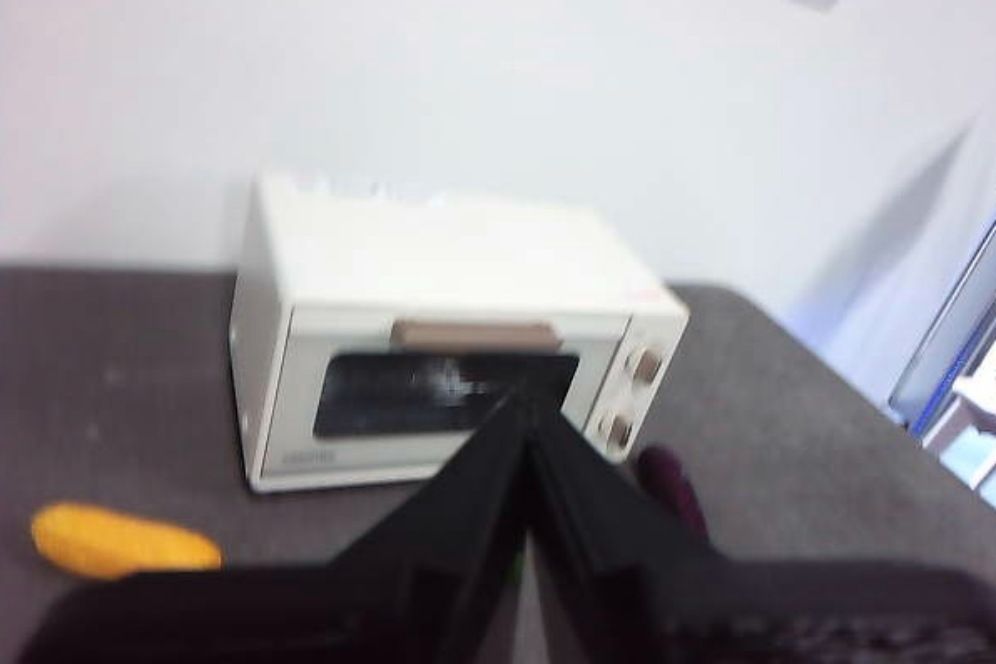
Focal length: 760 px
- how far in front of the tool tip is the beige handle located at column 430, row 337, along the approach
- 399 millimeters
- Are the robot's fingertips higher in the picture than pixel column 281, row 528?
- yes
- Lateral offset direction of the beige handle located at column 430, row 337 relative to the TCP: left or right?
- left
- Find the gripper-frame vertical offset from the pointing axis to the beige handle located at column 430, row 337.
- 175 millimeters down
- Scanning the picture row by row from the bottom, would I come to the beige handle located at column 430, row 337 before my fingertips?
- no
